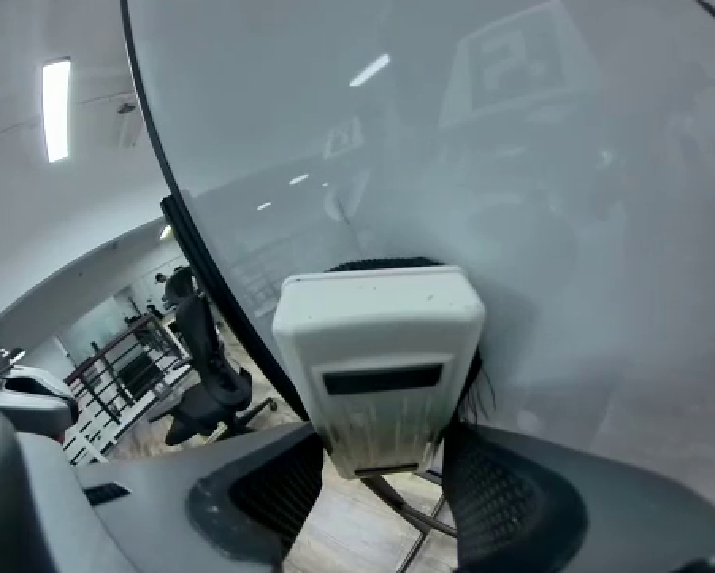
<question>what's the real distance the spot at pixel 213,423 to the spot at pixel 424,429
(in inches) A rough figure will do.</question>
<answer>59 inches</answer>
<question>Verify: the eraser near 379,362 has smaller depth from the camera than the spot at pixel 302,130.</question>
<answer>Yep</answer>
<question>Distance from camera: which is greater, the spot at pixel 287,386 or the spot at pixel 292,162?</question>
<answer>The spot at pixel 287,386</answer>
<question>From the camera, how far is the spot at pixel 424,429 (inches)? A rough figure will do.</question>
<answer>3 inches</answer>
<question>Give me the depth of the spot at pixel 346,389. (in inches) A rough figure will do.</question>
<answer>3 inches</answer>
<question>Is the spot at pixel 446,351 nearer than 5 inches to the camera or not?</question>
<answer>Yep</answer>
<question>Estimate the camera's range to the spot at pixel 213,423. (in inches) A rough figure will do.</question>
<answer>44 inches</answer>
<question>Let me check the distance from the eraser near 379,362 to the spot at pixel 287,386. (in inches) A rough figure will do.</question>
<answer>11 inches</answer>
